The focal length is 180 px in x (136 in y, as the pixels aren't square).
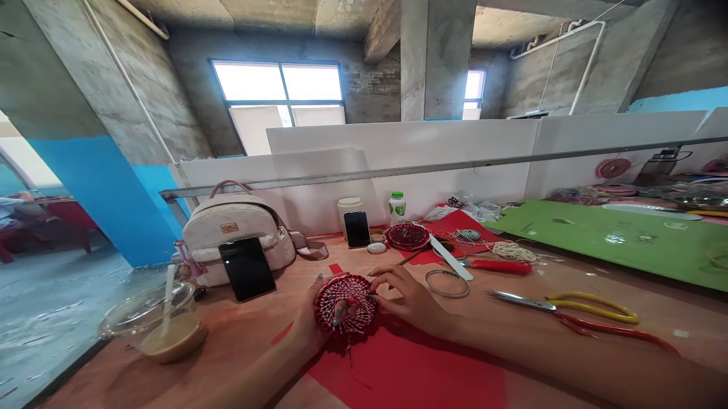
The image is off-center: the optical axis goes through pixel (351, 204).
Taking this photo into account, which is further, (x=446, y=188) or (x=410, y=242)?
(x=446, y=188)

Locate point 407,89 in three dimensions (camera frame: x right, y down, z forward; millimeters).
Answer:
(646, -1767, 2087)

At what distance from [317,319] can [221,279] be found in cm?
26.7

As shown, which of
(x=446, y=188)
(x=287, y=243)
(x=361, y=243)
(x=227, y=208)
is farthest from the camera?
(x=446, y=188)

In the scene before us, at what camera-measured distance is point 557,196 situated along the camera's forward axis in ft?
3.138

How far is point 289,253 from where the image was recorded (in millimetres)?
511

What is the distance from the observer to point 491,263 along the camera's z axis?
0.442m

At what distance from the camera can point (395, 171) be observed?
1.921 feet

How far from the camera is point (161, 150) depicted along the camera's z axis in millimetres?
1855

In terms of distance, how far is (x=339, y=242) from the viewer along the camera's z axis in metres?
0.622

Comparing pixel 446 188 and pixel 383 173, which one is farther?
pixel 446 188

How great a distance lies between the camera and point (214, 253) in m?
0.387

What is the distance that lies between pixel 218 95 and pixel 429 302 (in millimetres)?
3951

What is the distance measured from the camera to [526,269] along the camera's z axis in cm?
41.7

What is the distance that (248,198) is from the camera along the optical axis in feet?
1.584

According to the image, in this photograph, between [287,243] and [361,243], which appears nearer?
[287,243]

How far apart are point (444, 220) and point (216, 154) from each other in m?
4.234

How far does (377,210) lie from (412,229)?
198 millimetres

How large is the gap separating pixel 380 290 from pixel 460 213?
1.534 feet

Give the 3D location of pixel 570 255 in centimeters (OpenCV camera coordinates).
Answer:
(57.3, 17.9, 47.2)

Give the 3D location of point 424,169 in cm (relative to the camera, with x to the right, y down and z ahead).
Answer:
(25.1, -15.7, 62.1)

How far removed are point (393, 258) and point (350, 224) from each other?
19.2cm

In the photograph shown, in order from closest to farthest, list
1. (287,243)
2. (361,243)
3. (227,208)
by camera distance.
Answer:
(227,208), (287,243), (361,243)
